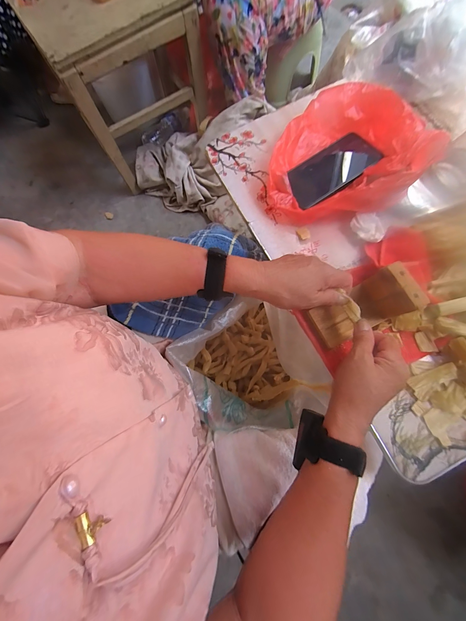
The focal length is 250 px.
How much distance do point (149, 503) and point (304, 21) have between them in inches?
49.35

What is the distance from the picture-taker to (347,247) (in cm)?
39.6

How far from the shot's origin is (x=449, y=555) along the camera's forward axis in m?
0.722

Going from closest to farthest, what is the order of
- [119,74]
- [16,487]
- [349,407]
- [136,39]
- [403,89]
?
[16,487], [349,407], [403,89], [136,39], [119,74]

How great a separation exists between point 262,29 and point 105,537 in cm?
107.6

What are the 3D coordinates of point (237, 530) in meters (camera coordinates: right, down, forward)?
(0.006, 0.288, 0.331)

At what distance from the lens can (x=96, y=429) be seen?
0.180 meters

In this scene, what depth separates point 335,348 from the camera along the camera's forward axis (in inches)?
13.83

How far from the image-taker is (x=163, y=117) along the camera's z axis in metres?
1.014

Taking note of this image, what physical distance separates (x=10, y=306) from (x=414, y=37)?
28.28 inches

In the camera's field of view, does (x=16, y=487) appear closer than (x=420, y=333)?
Yes

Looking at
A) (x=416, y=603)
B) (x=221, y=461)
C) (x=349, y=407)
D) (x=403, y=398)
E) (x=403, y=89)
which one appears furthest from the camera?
(x=416, y=603)

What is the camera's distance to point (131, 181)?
3.080ft

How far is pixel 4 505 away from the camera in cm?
12.6

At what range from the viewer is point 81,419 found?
17.3cm

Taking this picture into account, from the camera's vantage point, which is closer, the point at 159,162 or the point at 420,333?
the point at 420,333

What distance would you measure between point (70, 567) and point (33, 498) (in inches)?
1.64

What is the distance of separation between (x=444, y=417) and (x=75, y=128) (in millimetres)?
1597

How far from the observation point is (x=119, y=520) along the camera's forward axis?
17.0 cm

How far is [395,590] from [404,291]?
0.960 meters

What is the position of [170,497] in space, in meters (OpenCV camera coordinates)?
(-0.053, 0.158, 0.214)

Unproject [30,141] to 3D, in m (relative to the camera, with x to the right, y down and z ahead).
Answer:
(-0.815, -0.679, 1.016)

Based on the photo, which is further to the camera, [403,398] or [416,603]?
[416,603]
